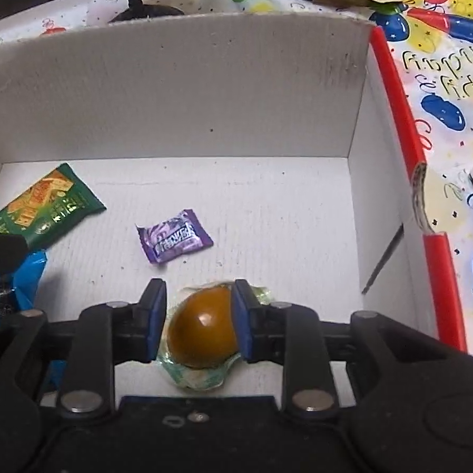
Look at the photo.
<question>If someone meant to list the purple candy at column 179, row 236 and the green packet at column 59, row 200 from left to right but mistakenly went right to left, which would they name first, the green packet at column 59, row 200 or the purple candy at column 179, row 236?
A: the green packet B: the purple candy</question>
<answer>B: the purple candy</answer>
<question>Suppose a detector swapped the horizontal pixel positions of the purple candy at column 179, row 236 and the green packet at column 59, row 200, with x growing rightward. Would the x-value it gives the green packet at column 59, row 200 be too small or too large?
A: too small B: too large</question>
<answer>B: too large</answer>
